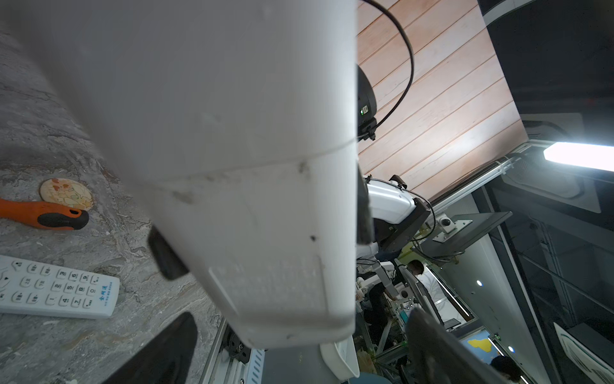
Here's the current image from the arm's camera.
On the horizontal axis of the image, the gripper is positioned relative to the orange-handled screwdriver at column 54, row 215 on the right.
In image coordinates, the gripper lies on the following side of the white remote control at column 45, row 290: right.
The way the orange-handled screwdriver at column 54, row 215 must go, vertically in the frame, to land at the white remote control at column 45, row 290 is down.
